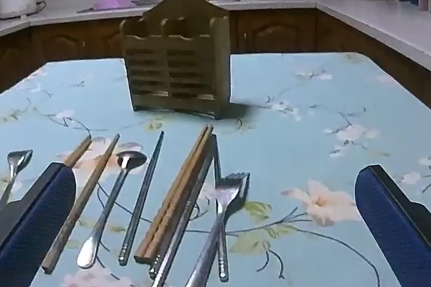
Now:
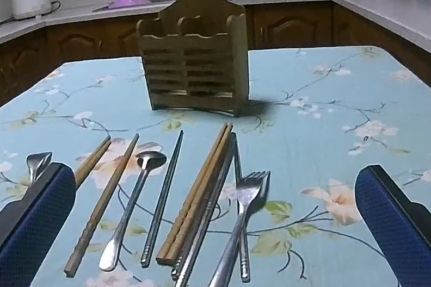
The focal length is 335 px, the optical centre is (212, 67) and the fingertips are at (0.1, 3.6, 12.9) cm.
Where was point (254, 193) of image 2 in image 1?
[234, 193]
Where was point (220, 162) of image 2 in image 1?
[200, 163]
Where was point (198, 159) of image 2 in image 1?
[178, 159]
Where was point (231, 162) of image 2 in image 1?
[210, 163]
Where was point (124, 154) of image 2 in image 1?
[104, 153]
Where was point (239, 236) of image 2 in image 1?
[217, 236]
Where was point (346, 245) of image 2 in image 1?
[326, 246]
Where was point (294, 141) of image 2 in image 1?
[274, 143]
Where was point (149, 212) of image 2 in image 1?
[128, 211]
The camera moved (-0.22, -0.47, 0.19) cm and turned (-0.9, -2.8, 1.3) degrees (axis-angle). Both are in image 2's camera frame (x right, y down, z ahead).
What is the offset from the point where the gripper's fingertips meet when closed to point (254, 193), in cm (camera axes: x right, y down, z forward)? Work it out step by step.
In image 1: (234, 193)
Lens distortion: small
Without the rotation = (234, 193) rotated by (0.9, 2.8, -1.3) degrees = (253, 187)
Parallax in y = 187 - 193 = -6 px, too small to triangulate
Depth: about 28.1 cm
Right of the camera: about 3.8 cm
Down from the camera: about 11.1 cm
From the fingertips = (right, down, depth) - fingertips = (3.8, 11.1, 28.1) - (0.1, 3.6, 12.9) = (3.7, 7.5, 15.2) cm
Between the fingers? no
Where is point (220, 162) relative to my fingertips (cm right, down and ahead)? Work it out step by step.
In image 1: (200, 163)
Lens distortion: small
Without the rotation = (200, 163) rotated by (0.9, 2.8, -1.3) degrees = (219, 157)
Parallax in y = 157 - 162 = -5 px, too small to triangulate
Depth: about 33.5 cm
Right of the camera: about 0.9 cm
Down from the camera: about 9.8 cm
From the fingertips = (right, down, depth) - fingertips = (0.9, 9.8, 33.5) - (0.1, 3.6, 12.9) = (0.8, 6.2, 20.6) cm
Between the fingers? no
